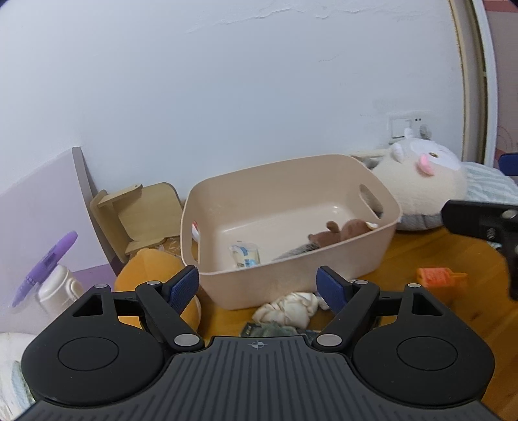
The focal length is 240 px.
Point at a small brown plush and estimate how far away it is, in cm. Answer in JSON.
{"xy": [336, 235], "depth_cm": 35.5}
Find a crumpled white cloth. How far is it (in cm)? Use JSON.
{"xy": [288, 308], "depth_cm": 28.2}
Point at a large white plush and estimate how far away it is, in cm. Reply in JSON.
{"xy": [420, 191], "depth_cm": 33.1}
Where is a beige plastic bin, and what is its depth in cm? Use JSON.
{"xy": [381, 241], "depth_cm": 28.5}
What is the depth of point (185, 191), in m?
0.575
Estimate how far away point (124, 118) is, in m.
0.465
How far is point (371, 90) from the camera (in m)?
0.516
